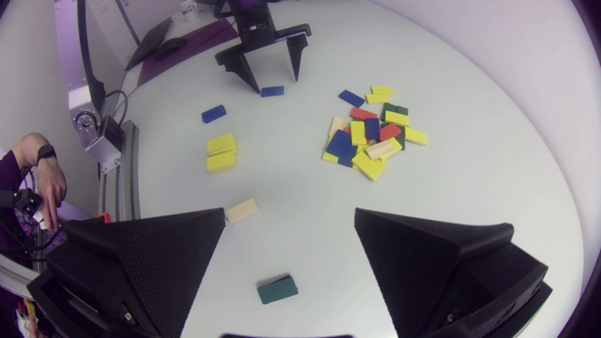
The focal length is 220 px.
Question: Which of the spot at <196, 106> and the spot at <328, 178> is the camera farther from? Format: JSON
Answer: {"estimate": "spot at <196, 106>"}

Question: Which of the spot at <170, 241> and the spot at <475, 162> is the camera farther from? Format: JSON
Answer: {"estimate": "spot at <475, 162>"}

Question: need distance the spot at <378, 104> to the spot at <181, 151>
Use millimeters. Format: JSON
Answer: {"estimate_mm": 348}

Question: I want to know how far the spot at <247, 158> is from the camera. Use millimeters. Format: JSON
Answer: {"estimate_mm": 313}

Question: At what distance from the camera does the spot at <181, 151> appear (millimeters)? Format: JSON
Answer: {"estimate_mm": 336}

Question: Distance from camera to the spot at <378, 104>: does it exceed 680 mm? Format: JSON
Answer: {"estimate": false}

